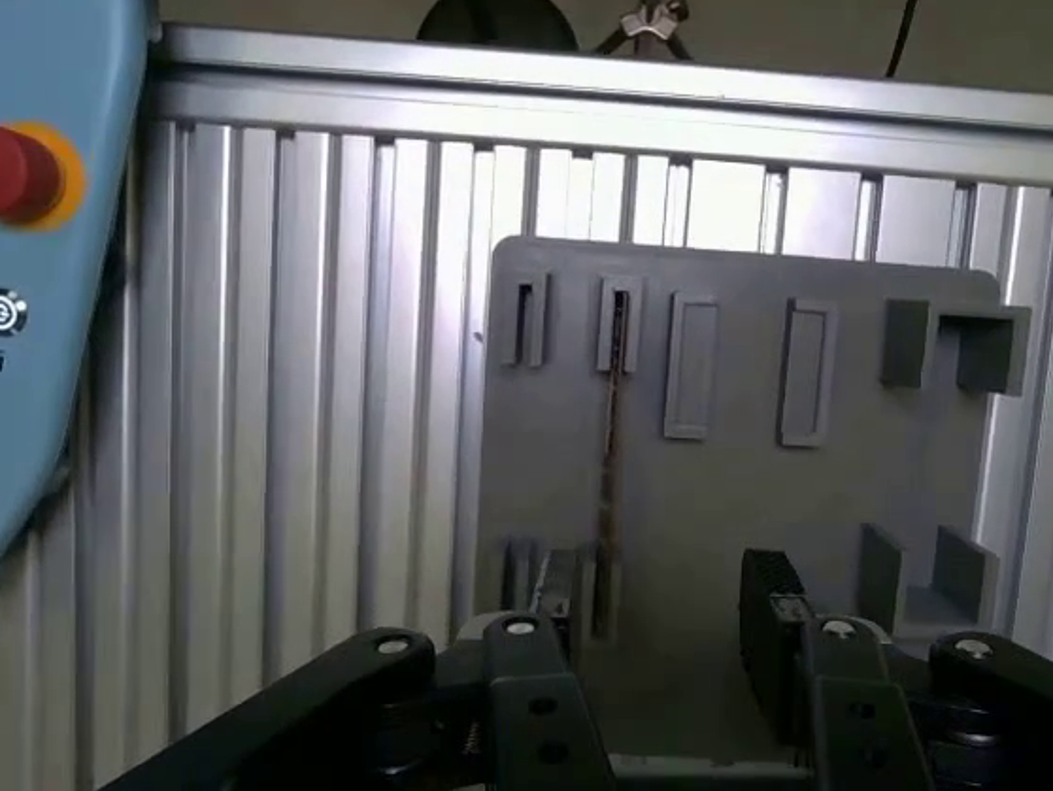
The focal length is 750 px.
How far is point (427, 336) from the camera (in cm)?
30.6
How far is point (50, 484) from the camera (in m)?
0.284
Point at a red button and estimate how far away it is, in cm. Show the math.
Position in the image: (31, 182)
Edges: (31, 138), (31, 219)
Apparent size = 219 - 138 = 81 px
Physical size: about 2.7 cm
Distance from the camera = focal length * physical size / apparent size = 750 * 2.7 / 81 = 25.0 cm
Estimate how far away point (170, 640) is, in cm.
31.5
